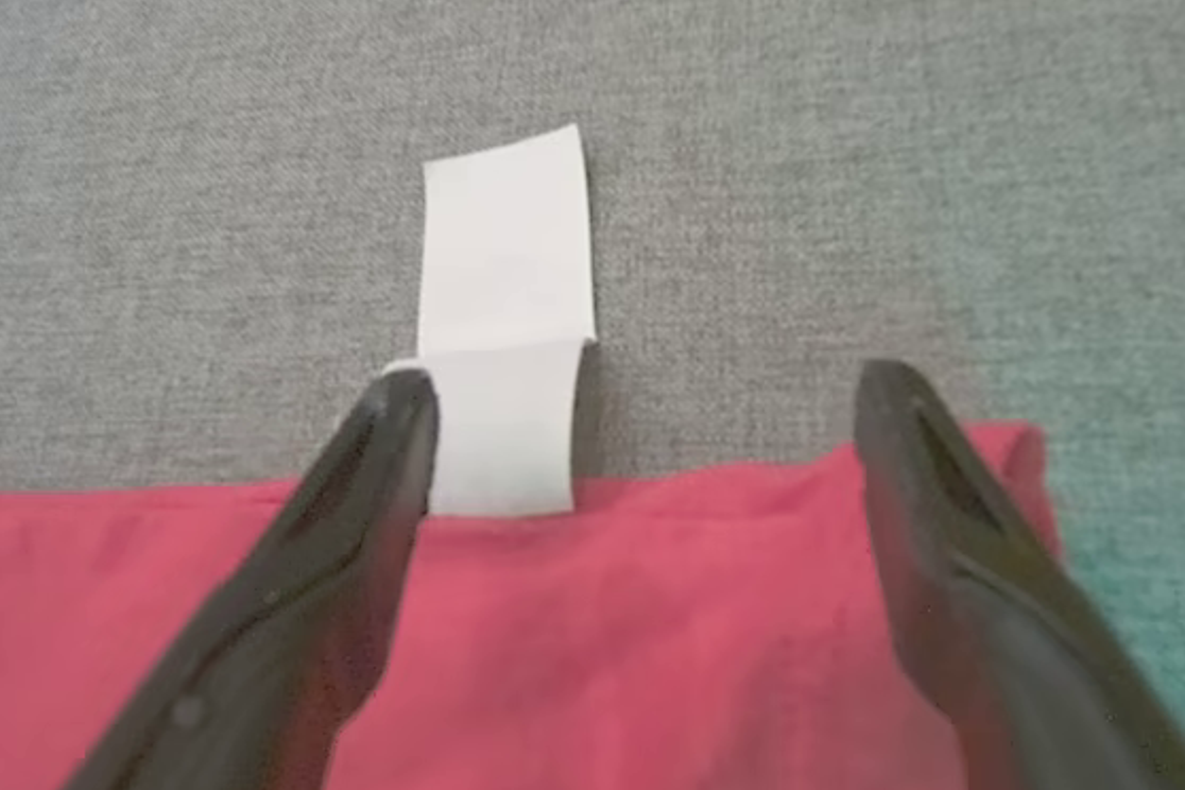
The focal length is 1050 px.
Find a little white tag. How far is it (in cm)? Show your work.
Location: (506, 317)
Edge pixels: (419, 321), (595, 321)
Apparent size = 595 - 419 = 176 px
Real size ~ 2.5 cm
Distance from the camera = focal length * real size / apparent size = 1050 * 2.5 / 176 = 14.9 cm
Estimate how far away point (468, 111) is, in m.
0.161
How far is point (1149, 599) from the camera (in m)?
0.110
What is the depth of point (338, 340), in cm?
14.9
